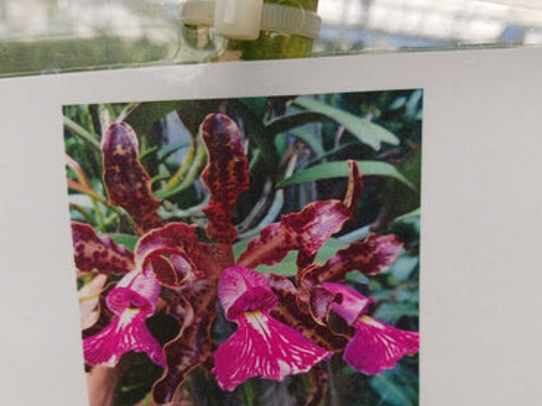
Estimate the real-world distance between the printed photo of orchid located at column 248, row 263 and the plastic clamp located at column 248, row 15. Measured point to point, the printed photo of orchid located at column 248, row 263 and the plastic clamp located at column 248, row 15 are 0.046 metres apart.
Any idea how far the spot at pixel column 532, row 219 is from the spot at pixel column 138, row 261? From the spot at pixel column 532, row 219 to the spot at pixel column 138, row 261 it is 0.076 metres.
Compute the norm of the vector from the spot at pixel column 427, row 392 to the spot at pixel column 79, row 81. Measured in 3D, the distance from the spot at pixel column 427, row 392 to the spot at pixel column 79, row 81 is 0.090 metres.
Checking: how far is the plastic clamp from my camera right now? The camera sees the plastic clamp at a depth of 0.142 metres.
